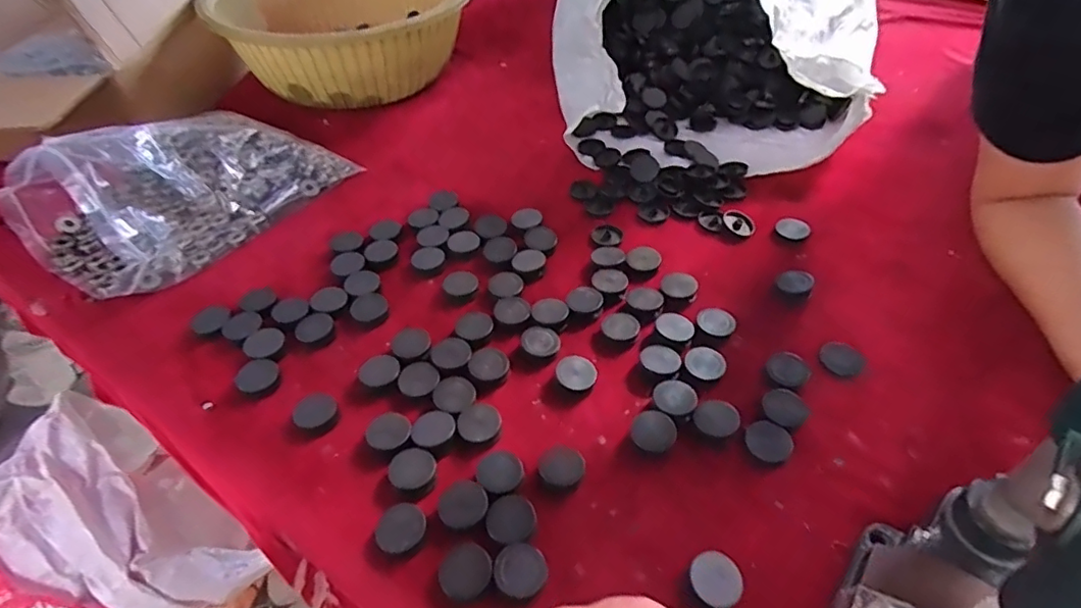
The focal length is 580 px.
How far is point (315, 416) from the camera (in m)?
0.45
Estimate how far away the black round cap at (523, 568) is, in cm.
37.3
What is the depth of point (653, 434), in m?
0.43
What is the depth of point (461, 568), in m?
0.37
